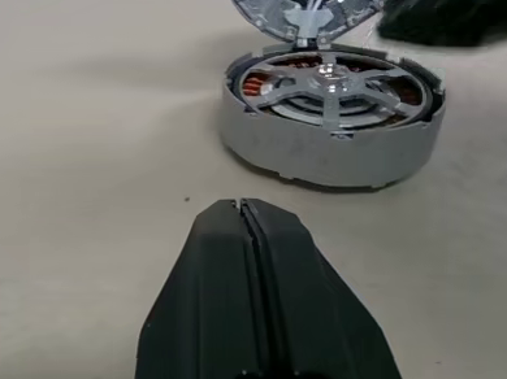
The round grey metal assembly at pixel <342, 116>: how wide?
A gripper closing on the round grey metal assembly at pixel <342, 116> needs an opening of about 8.9 centimetres.

